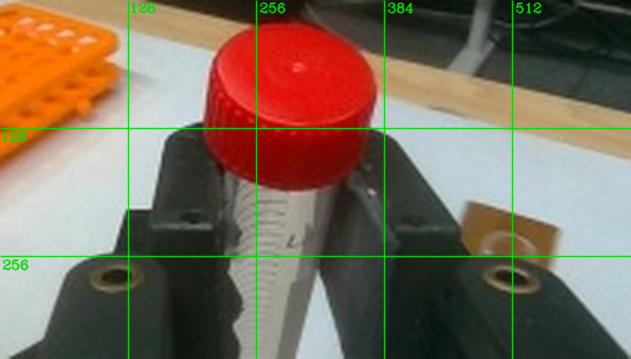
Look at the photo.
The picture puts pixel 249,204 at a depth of 0.086 m.
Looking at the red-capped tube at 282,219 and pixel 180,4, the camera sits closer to the red-capped tube at 282,219.
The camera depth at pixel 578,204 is 0.414 m.
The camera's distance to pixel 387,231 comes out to 0.077 m.
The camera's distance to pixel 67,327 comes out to 0.059 m.
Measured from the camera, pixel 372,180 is 0.087 m away.
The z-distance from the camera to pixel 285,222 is 0.088 m.
